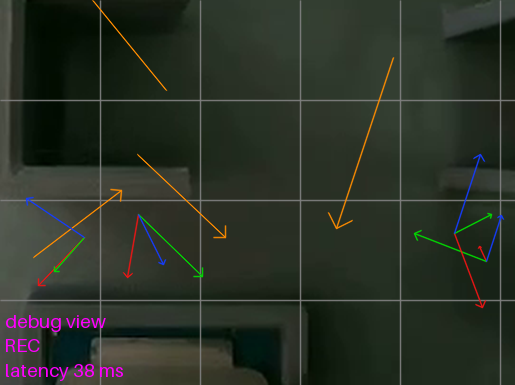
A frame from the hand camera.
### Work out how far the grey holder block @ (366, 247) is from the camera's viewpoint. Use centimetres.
17.2 cm

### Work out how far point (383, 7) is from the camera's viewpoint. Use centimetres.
16.8 cm

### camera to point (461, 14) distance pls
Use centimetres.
16.4 cm

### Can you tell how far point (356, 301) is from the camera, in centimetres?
17.3 cm

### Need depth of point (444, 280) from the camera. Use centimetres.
17.6 cm

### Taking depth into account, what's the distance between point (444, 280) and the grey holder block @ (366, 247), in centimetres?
1.9 cm

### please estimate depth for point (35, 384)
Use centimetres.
14.5 cm

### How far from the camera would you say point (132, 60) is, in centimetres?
15.7 cm

